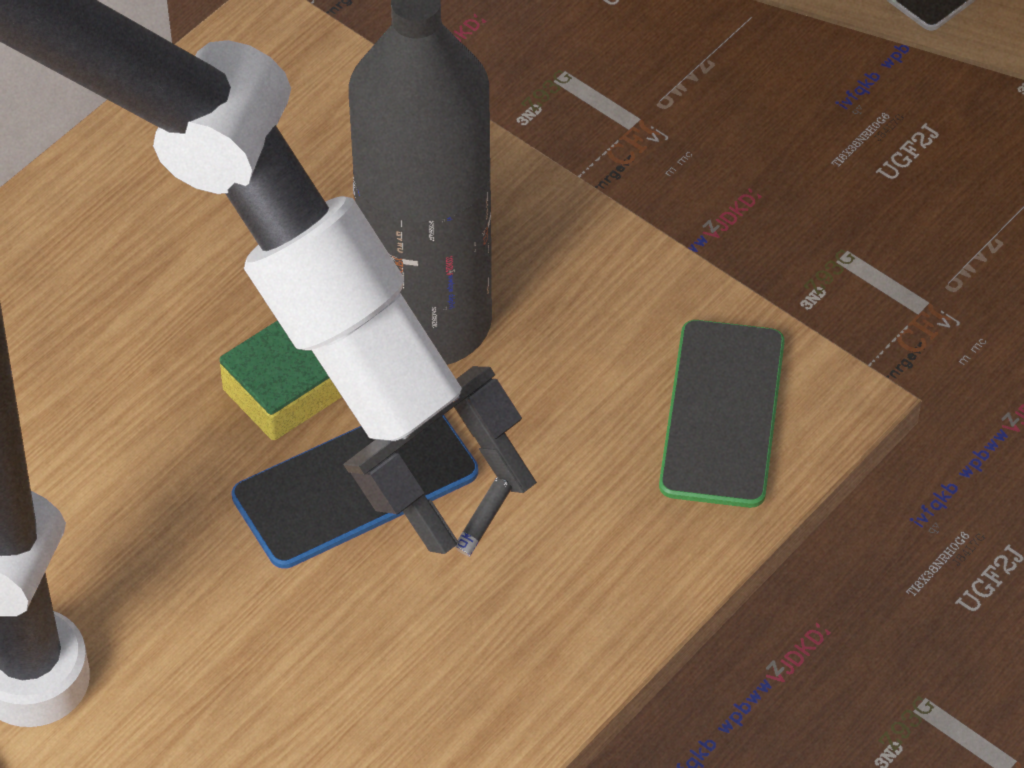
So how far away from us is the battery at pixel (483, 516) in this picture? -> ~1.81m
Looking at this photo, is the phone at pixel (722, 414) or pixel (661, 83) farther from where the picture was taken? -> pixel (661, 83)
Depth reading at the bottle at pixel (428, 171)? -> ~2.11m
